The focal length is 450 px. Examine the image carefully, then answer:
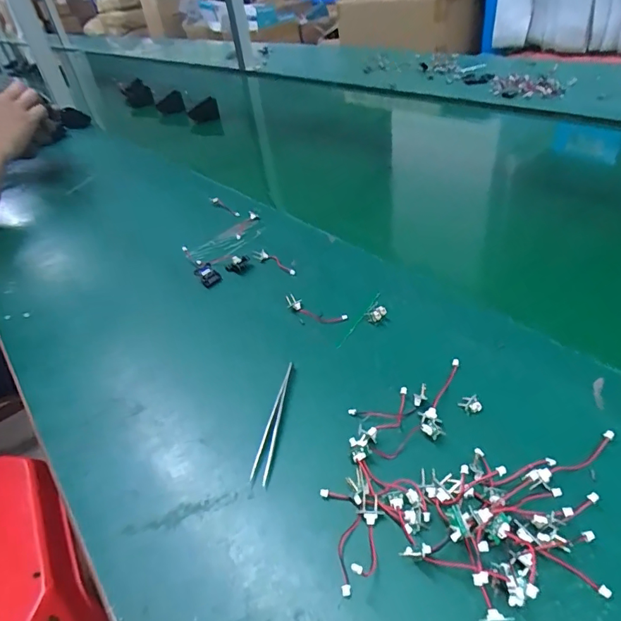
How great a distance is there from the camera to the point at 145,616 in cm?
24.7

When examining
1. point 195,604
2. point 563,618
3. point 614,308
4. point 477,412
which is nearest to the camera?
point 563,618

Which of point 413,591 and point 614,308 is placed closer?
point 413,591

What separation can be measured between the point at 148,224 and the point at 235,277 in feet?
1.361

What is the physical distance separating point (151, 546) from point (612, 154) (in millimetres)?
2490

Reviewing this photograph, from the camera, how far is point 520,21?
2.079 meters

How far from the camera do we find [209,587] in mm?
252

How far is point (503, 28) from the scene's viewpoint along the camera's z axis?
2104 millimetres

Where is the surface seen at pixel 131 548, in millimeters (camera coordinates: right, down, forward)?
(-111, 147, 277)

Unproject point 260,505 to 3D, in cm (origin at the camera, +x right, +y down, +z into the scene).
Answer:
(-3.2, 12.4, 28.4)

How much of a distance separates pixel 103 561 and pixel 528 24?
8.445 ft

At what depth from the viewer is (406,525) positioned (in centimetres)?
26.1

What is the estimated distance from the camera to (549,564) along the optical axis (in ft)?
0.776

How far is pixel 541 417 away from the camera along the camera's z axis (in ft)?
1.017

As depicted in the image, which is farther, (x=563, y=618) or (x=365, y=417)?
(x=365, y=417)

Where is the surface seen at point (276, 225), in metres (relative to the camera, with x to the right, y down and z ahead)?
(-0.043, -0.108, 0.571)

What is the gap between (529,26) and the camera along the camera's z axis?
6.756 feet

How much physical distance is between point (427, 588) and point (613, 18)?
2335 mm

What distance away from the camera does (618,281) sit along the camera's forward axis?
2.063 meters

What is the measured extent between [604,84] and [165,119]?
1067 millimetres

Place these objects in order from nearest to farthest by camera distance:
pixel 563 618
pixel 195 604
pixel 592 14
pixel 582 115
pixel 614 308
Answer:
pixel 563 618 → pixel 195 604 → pixel 582 115 → pixel 592 14 → pixel 614 308

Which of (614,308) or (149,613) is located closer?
(149,613)
